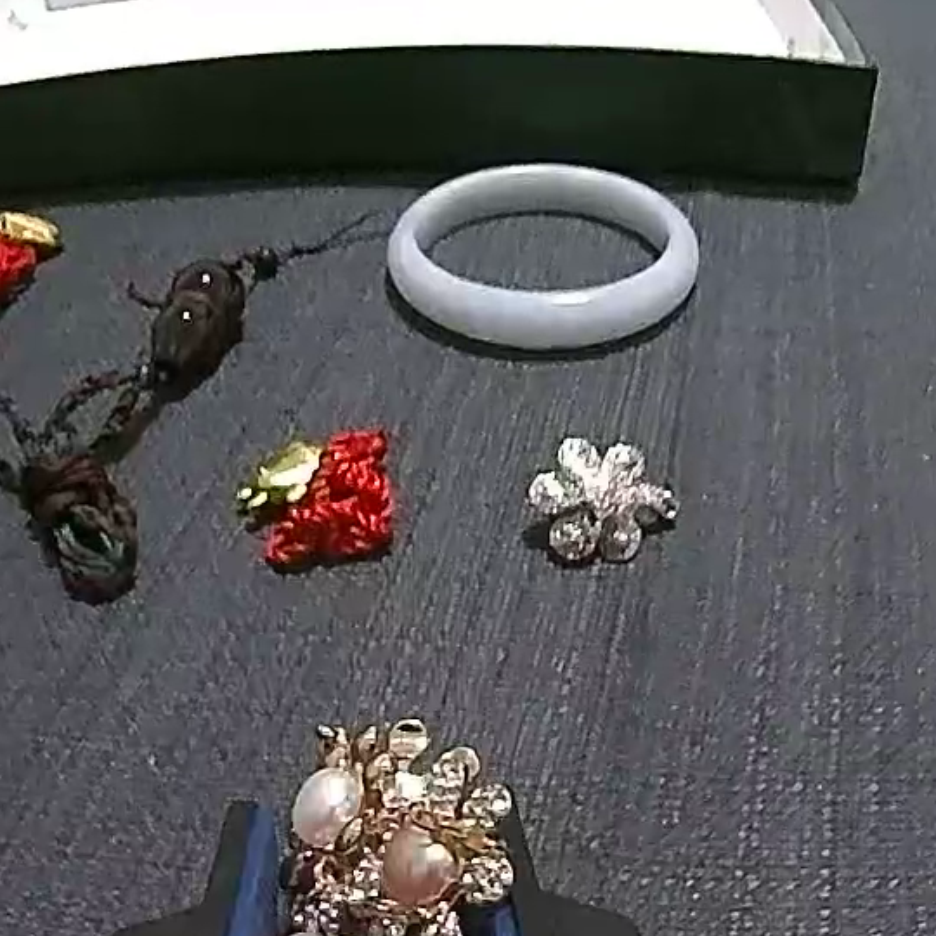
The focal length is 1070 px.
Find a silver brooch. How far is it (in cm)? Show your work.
Position in the image: (602, 507)
Endpoints: (556, 457), (637, 550)
Size in pixels = √((637 - 556)² + (550 - 457)²) = 123 px
True size ≈ 2.0 cm
Depth = focal length × true size / size in pixels = 1070 × 2.0 / 123 = 17.4 cm
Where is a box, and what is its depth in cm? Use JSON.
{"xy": [63, 91], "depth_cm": 25.9}
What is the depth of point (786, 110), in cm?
23.2
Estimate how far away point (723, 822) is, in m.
0.132
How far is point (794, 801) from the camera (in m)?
0.132
